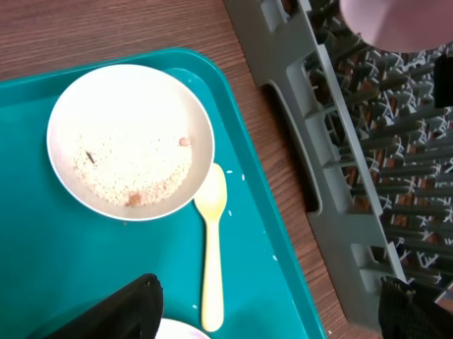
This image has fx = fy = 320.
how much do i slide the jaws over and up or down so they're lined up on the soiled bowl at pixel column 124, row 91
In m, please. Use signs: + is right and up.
(-0.121, 0.020)
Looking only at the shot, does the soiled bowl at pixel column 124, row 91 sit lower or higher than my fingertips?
higher
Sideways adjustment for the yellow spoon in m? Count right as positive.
-0.059
